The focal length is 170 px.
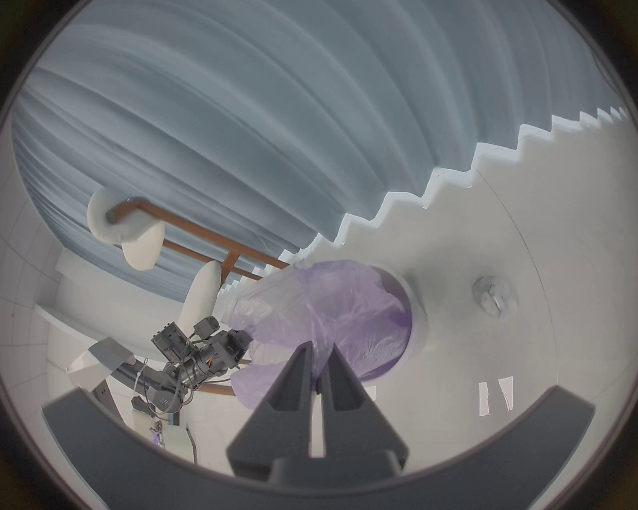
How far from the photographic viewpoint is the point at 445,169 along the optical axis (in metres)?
0.472

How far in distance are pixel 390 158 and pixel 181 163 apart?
2.201ft

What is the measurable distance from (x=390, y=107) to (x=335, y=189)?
12.67 inches

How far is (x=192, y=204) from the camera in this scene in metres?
0.609

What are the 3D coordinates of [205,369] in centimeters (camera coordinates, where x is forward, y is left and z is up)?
(23.4, 19.9, -20.1)

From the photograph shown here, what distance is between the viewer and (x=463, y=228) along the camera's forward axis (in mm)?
393

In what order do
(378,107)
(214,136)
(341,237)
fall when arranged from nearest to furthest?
(378,107) → (214,136) → (341,237)

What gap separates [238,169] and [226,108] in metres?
0.183

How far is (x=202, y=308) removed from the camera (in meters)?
0.349

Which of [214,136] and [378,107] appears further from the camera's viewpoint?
[214,136]

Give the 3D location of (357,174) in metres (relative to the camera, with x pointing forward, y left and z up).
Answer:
(0.510, -0.124, 0.258)

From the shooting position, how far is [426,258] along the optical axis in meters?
0.450

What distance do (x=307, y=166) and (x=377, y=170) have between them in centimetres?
24.0

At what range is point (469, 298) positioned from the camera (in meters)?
0.329

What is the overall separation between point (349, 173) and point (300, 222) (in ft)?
1.128

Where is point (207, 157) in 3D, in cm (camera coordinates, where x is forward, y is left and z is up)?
(39.2, 31.3, 27.5)

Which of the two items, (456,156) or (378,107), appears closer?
(378,107)

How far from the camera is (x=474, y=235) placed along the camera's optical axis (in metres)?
0.365

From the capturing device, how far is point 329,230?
2.300ft

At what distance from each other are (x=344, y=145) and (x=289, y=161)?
0.615ft

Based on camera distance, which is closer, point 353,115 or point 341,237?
point 353,115

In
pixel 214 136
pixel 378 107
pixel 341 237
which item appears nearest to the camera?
pixel 378 107

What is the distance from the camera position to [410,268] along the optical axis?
47.6 cm
